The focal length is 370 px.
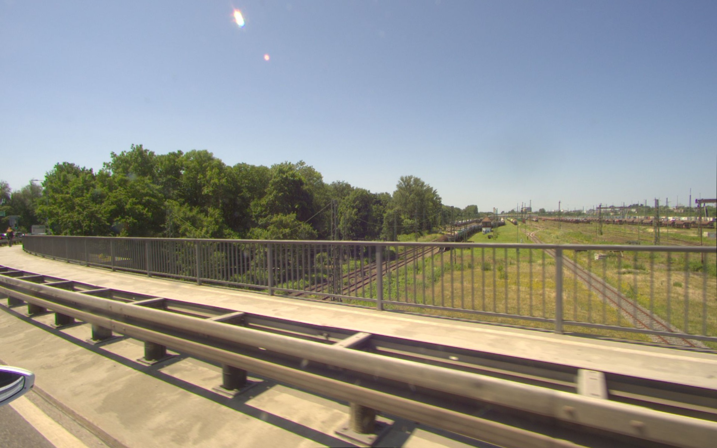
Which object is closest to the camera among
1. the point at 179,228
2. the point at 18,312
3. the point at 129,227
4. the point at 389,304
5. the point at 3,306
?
the point at 18,312

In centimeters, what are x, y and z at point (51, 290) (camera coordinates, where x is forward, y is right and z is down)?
(459, -385, 71)

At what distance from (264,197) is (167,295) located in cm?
6955

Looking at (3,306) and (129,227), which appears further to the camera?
(129,227)

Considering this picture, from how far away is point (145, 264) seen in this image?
31.9 ft

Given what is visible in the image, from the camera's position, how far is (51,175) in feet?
184

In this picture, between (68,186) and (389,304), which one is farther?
(68,186)

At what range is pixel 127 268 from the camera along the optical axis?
33.7ft

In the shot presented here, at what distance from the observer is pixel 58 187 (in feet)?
172

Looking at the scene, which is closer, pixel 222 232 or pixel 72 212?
pixel 72 212

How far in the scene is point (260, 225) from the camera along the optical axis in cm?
7521

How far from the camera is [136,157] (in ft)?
221

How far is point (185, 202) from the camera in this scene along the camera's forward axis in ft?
230

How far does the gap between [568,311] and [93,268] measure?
3919 centimetres

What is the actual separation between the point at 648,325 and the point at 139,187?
6526cm

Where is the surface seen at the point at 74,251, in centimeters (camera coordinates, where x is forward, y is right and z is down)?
(1350, -1050, 74)

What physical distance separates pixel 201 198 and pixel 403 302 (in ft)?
181

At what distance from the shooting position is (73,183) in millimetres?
51611

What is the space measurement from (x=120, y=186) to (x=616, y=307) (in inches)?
2619

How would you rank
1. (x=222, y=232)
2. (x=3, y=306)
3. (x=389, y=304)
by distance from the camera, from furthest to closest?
1. (x=222, y=232)
2. (x=389, y=304)
3. (x=3, y=306)

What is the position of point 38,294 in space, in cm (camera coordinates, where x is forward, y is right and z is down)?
(508, -444, 84)

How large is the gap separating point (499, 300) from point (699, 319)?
17112mm

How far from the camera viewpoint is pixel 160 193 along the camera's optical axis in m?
60.0
